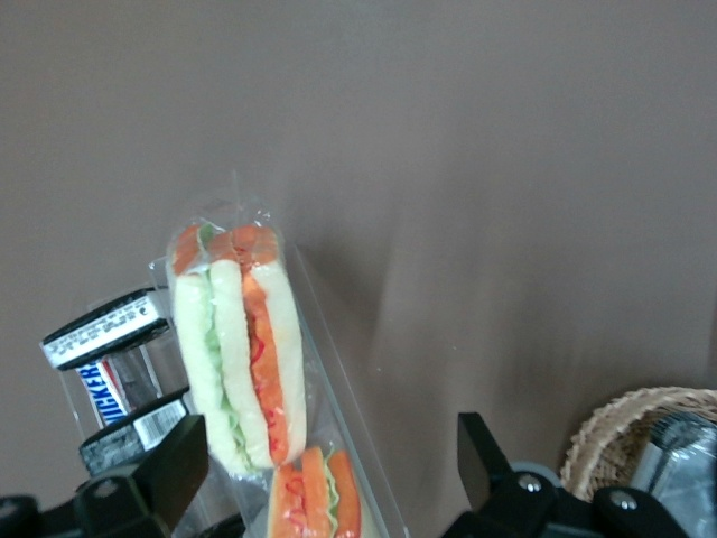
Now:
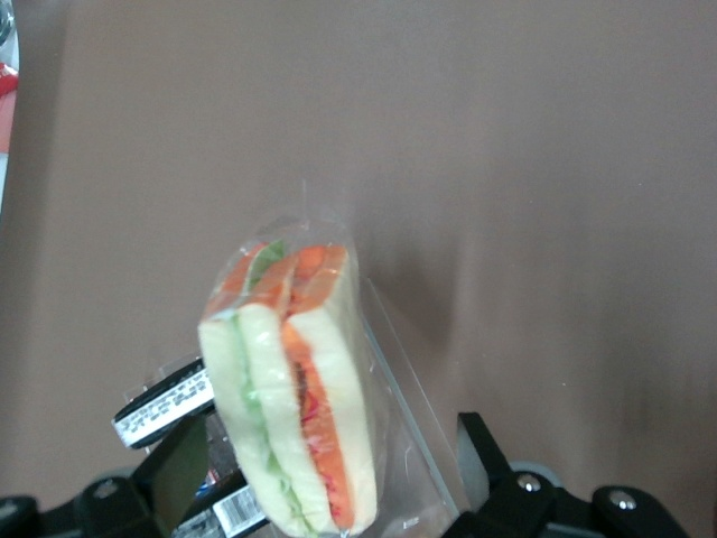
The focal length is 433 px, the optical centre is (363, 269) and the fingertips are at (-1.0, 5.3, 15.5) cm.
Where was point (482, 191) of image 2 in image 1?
[405, 185]
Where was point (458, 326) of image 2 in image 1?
[375, 296]
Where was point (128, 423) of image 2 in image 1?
[56, 346]
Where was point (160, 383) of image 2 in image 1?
[91, 312]
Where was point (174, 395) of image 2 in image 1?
[104, 322]
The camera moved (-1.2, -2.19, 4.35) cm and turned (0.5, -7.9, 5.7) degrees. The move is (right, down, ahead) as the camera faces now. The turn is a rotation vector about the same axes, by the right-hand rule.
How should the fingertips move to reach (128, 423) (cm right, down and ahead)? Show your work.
In image 1: (56, 346)
Lens distortion: small
Corrected for the turn = (56, 346) rotated by (-0.5, 7.9, -5.7) degrees = (146, 369)
Parallax in y = 369 − 423 = -54 px
Pixels from centre = 369 − 269 = 100 px
Depth = (focal length × move down − pixels from centre × move ahead) ÷ parallax = (433 × (-2.19) − 100 × 4.35) ÷ (-54) = (-948.27 − 435) ÷ (-54) = -1383.27 ÷ (-54) = 25.6 cm
Right of the camera ≈ -14.1 cm
Down from the camera ≈ 9.2 cm
Offset = (right, down, depth) − fingertips = (-14.1, 9.2, 25.6) − (-1.0, 5.3, 15.5) = (-13.1, 3.9, 10.1) cm
Is that point where the fingertips would close? no
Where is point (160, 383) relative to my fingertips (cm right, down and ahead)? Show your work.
In image 1: (91, 312)
Lens distortion: small
Corrected for the turn = (91, 312) rotated by (-0.5, 7.9, -5.7) degrees = (173, 335)
Parallax in y = 335 − 383 = -48 px
Pixels from centre = 335 − 269 = 66 px
Depth = (focal length × move down − pixels from centre × move ahead) ÷ parallax = (433 × (-2.19) − 66 × 4.35) ÷ (-48) = (-948.27 − 287.1) ÷ (-48) = -1235.37 ÷ (-48) = 25.7 cm
Right of the camera = (x − centre x) × depth ÷ focal length = (160 − 363) × 25.7 ÷ 433 = -12.0 cm
Down from the camera = (y − centre y) × depth ÷ focal length = (383 − 269) × 25.7 ÷ 433 = 6.8 cm
Offset = (right, down, depth) − fingertips = (-12.0, 6.8, 25.7) − (-1.0, 5.3, 15.5) = (-11.0, 1.5, 10.2) cm
Is that point where the fingertips would close? no
